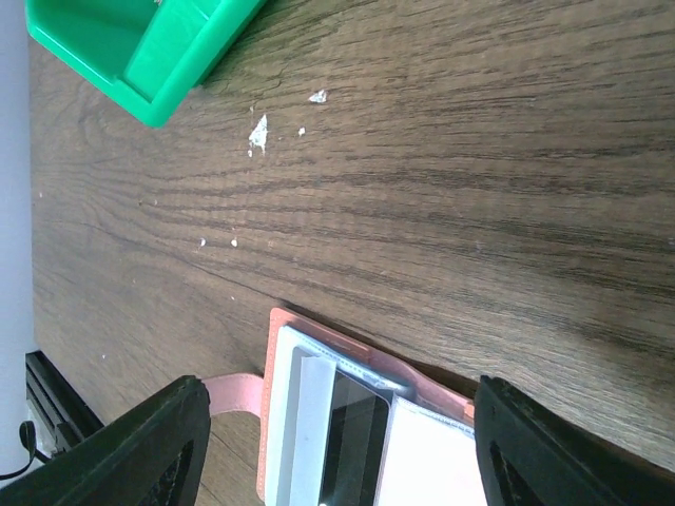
Tell me the distance between the spot at pixel [429, 400] and the spot at pixel [609, 86]. I need it in mm. Tell me briefly. Close to 104 mm.
If I'm looking through this camera, how far away is the spot at pixel [185, 428] (mm)? Answer in a sentence. It's 82 mm away.
Estimate the depth separation of the spot at pixel [429, 400] relative to the spot at pixel [649, 133]. I need it in mm. Answer in a sentence. The spot at pixel [429, 400] is 37 mm farther back.
Depth reading at the spot at pixel [538, 361] (mm)? Tell me briefly. Close to 119 mm.
what's the real distance the spot at pixel [649, 133] to the spot at pixel [317, 316]
I need it in mm. Answer in a sentence. That's roughly 130 mm.
